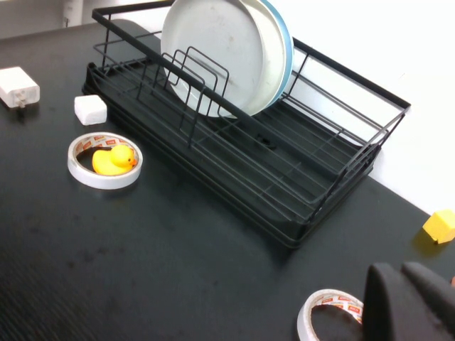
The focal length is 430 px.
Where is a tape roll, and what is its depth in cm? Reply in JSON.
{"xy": [87, 141], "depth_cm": 57.0}
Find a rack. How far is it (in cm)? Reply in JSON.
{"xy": [283, 163], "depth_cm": 67.5}
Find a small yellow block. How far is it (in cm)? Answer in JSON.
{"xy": [439, 226], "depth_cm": 65.3}
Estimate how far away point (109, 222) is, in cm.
49.6
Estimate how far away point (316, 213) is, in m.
0.56
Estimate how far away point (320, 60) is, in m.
0.76
